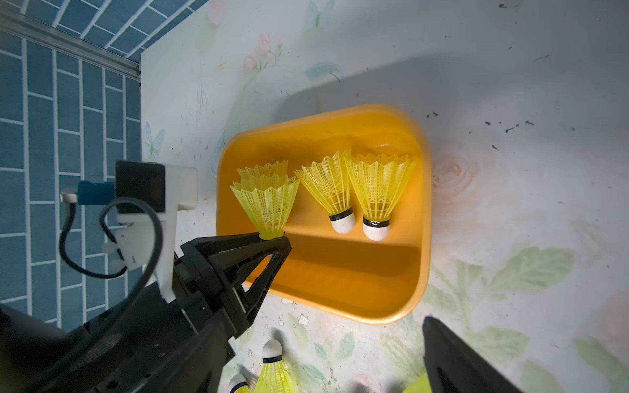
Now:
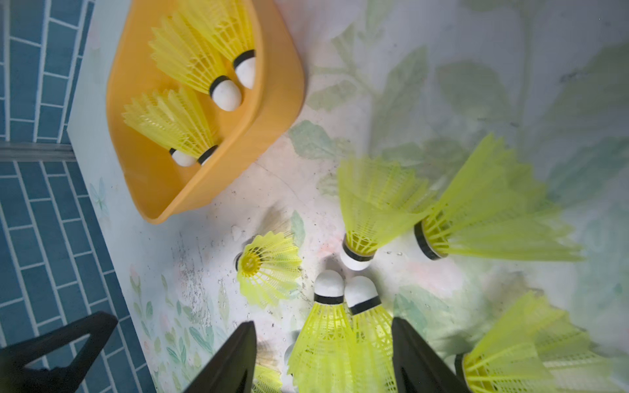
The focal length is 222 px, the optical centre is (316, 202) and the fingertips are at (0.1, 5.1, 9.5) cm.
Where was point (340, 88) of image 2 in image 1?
[442, 296]
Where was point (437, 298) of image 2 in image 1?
out of view
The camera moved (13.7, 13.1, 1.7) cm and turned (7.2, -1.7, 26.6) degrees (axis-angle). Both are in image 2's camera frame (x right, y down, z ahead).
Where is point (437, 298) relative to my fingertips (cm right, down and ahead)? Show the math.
Same point in image 1: out of view, so can't triangulate
Depth ≈ 16.5 cm
Right of the camera ≈ 9.0 cm
Down from the camera ≈ 6.6 cm
From the fingertips = (right, down, depth) - fingertips = (9.0, 6.6, 16.5) - (0.1, 5.1, 9.5) = (8.9, 1.5, 7.0) cm
Between the fingers? no
